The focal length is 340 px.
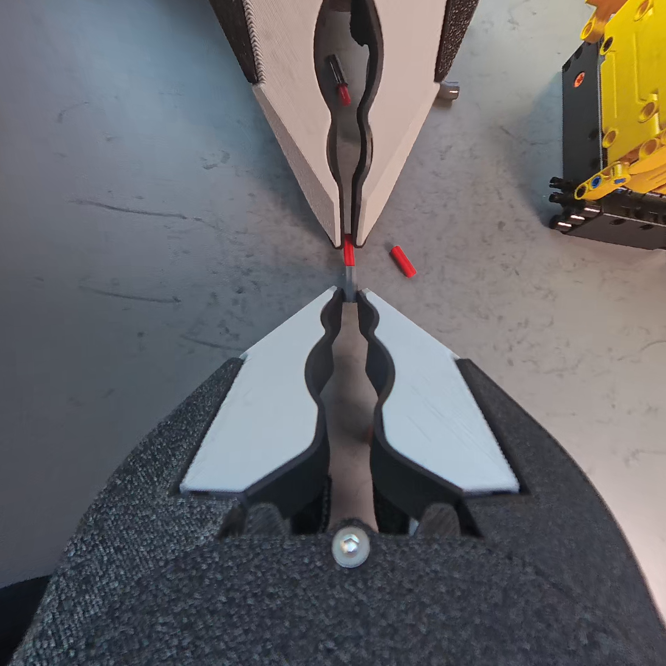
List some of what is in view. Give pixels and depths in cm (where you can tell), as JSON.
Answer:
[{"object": "loose red pin", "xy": [402, 260], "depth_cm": 15.7}, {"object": "grey sleeve", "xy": [348, 280]}]

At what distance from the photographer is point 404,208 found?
0.165 m

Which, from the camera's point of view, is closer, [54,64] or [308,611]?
[308,611]

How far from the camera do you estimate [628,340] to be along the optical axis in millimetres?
169

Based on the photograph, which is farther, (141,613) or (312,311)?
(312,311)

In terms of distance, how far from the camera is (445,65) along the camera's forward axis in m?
0.108

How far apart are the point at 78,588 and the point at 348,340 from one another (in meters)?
0.115

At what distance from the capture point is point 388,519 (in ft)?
0.473

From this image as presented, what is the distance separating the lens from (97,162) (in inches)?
5.96

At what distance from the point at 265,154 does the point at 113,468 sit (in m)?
0.146

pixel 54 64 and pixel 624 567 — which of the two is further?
pixel 54 64

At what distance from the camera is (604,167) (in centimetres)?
15.2

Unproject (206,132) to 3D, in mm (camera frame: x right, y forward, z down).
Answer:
(-57, 159, -93)

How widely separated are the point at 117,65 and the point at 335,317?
0.155m

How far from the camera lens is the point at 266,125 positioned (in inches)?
6.40

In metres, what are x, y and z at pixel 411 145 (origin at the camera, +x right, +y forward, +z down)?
(0.030, 0.124, -0.070)

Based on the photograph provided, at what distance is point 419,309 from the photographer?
0.522 ft

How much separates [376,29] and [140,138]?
0.112 meters
